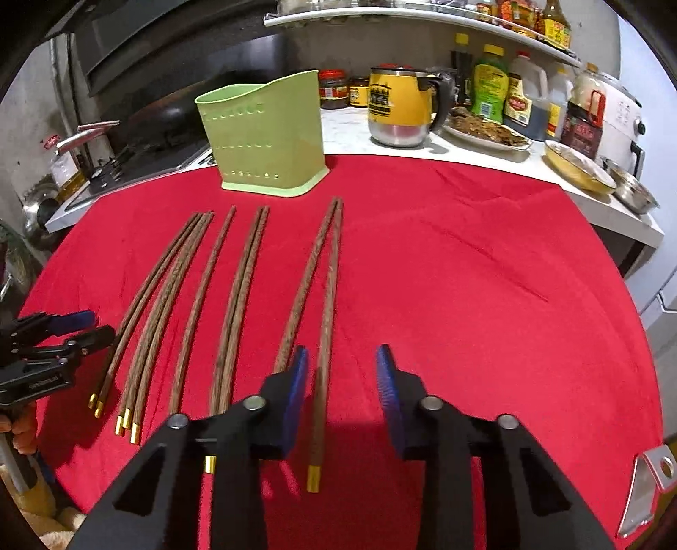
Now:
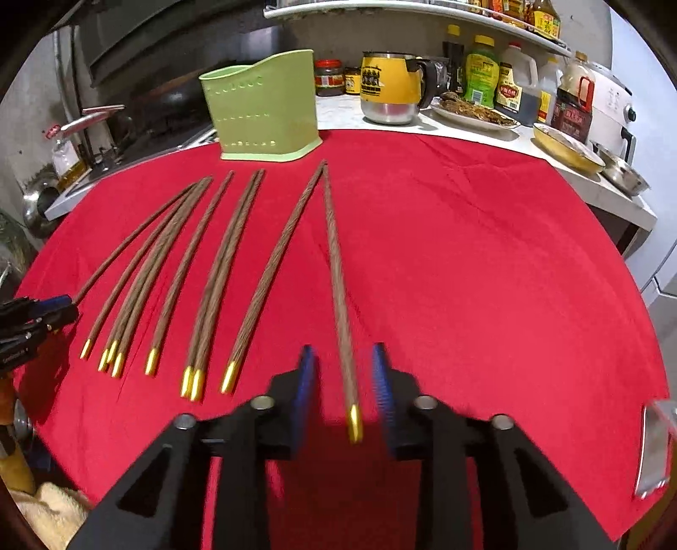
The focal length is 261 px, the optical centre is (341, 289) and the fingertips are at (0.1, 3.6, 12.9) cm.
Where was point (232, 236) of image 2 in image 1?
[240, 287]
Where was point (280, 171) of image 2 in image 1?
[286, 208]
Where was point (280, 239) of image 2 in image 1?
[292, 293]
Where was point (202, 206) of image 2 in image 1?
[207, 247]
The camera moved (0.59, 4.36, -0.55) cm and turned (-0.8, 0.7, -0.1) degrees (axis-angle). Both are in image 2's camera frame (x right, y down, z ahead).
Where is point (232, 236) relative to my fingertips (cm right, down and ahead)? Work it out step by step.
Same point in image 1: (240, 287)
Lens distortion: too large to triangulate
Estimated depth ≈ 19.6 cm
Right of the camera ≈ -8.9 cm
Down from the camera ≈ -4.3 cm
From the fingertips = (right, down, depth) - fingertips = (-8.9, -4.3, 19.6) - (0.1, 3.6, 12.9) = (-9.0, -7.9, 6.7) cm
Between the fingers? no
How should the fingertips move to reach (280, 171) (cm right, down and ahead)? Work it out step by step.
Same point in image 1: (286, 208)
Lens distortion: too large to triangulate
Estimated depth ≈ 26.8 cm
Right of the camera ≈ -6.9 cm
Down from the camera ≈ -13.3 cm
From the fingertips = (right, down, depth) - fingertips = (-6.9, -13.3, 26.8) - (0.1, 3.6, 12.9) = (-7.0, -16.9, 13.9) cm
Between the fingers? no
